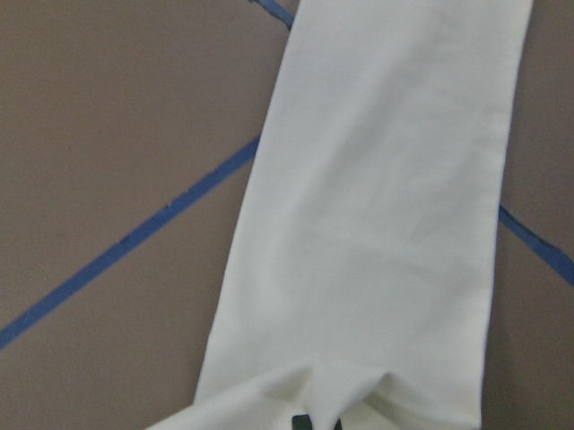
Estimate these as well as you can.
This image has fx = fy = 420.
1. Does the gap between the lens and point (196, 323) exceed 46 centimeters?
No.
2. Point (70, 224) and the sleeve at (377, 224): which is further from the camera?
Point (70, 224) is farther.
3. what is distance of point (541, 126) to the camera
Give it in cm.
Close to 21.9 centimeters.
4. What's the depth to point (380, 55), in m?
Somewhere near 0.253 meters.
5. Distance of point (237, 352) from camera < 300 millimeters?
Yes.
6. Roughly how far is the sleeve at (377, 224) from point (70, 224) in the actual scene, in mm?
Roughly 177 millimeters in a straight line.
